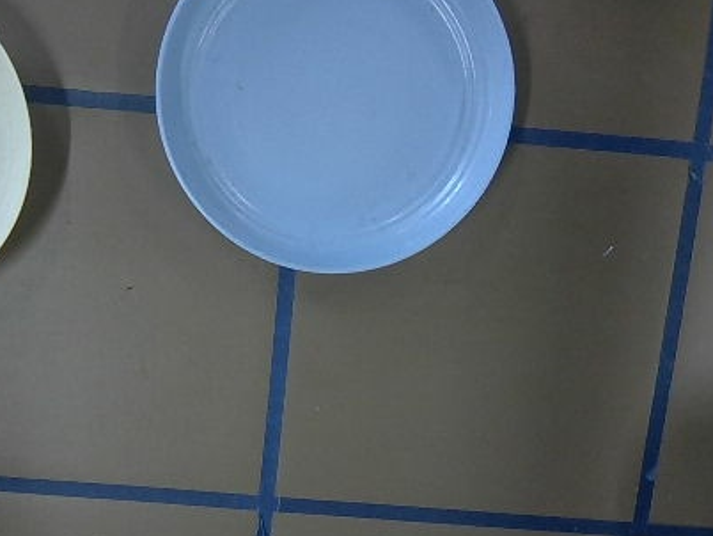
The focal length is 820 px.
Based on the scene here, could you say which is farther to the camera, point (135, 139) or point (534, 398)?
point (534, 398)

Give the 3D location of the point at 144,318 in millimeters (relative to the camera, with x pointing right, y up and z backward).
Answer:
(-129, -31, -495)

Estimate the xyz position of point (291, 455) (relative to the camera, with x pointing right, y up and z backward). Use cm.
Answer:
(-4.1, -11.7, -51.6)

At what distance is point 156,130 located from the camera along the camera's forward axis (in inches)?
18.87

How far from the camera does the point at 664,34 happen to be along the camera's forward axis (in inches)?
19.64

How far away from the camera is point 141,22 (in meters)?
0.470

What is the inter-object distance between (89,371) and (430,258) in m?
0.220

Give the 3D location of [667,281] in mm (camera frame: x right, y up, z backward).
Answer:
(190, -8, -522)

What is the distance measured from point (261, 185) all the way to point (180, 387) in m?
0.135

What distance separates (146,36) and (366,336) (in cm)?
22.1

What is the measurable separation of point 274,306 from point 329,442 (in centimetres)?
9.3

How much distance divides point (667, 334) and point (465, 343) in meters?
0.126

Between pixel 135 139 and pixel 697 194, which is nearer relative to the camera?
pixel 135 139

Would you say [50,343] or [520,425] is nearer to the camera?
[50,343]

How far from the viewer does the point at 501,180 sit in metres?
0.503

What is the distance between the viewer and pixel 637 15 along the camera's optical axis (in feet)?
1.626

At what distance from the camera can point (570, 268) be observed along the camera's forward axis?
515 mm

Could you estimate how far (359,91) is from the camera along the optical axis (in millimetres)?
482

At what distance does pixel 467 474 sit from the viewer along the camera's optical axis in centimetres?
52.9

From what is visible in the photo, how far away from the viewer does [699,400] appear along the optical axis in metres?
0.535

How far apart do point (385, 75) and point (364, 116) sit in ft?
0.086
